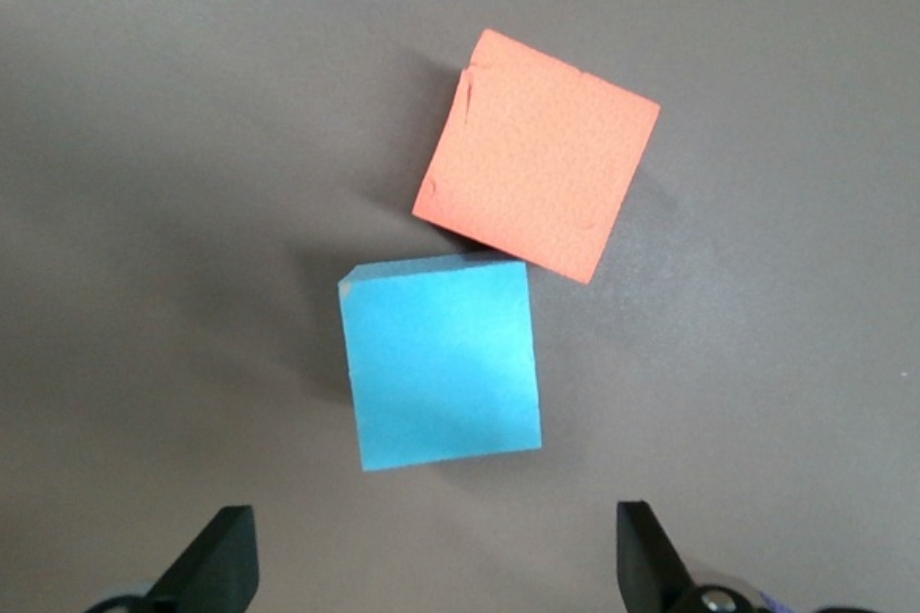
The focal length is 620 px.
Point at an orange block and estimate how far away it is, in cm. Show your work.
Pixel: (543, 143)
Endpoints: (497, 247), (571, 67)
Size in the image = sqrt((571 - 497)^2 + (247 - 67)^2) = 195 px
Physical size ≈ 5.8 cm
Distance = focal length * physical size / size in the image = 620 * 5.8 / 195 = 18.4 cm
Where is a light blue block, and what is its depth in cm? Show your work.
Pixel: (437, 327)
Endpoints: (350, 369), (532, 347)
Size in the image = sqrt((532 - 350)^2 + (369 - 347)^2) = 183 px
Physical size ≈ 5.7 cm
Distance = focal length * physical size / size in the image = 620 * 5.7 / 183 = 19.3 cm
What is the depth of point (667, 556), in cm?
12.1
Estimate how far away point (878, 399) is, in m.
0.264
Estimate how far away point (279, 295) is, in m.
0.244
